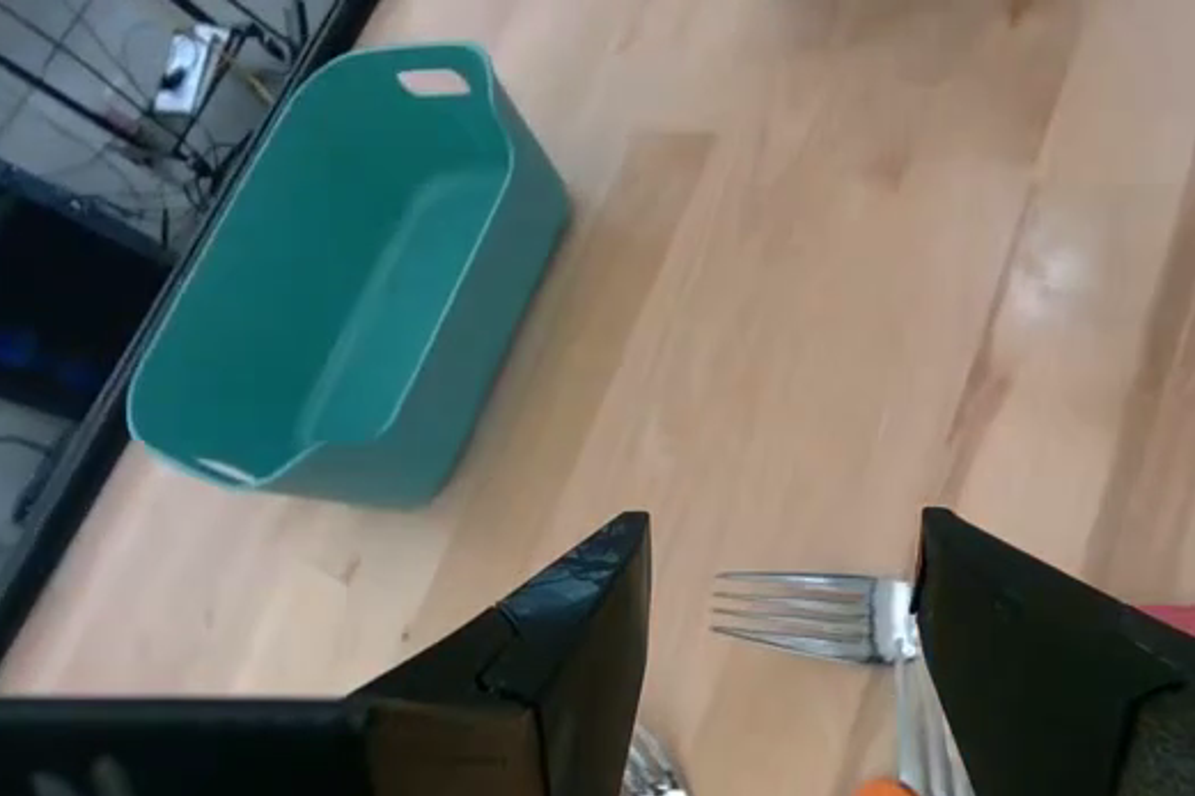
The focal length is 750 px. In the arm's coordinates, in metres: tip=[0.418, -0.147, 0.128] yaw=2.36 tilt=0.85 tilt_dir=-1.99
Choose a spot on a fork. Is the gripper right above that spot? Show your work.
Fork: pixel (819, 615)
Spot straight below the gripper: (904, 655)
Offset right in the picture ≈ -0.025 m
Offset up in the picture ≈ 0.014 m
Picture right, in the arm's axes = (cos(yaw), sin(yaw)) = (cos(2.36), sin(2.36)) = (-0.710, 0.704)
Picture up, in the arm's axes = (-sin(yaw), cos(yaw)) = (-0.704, -0.710)
Move = offset right · picture right + offset up · picture up = -0.025 · (-0.710, 0.704) + 0.014 · (-0.704, -0.710) = (0.008, -0.028) m
Goal = tip + move = (0.418, -0.147) + (0.008, -0.028) = (0.426, -0.175) m
Distance to move = √(0.008² + (-0.028)²) = 0.029 m
Lined up (within 0.02 m)? 0.029 ≥ 0.02, so no
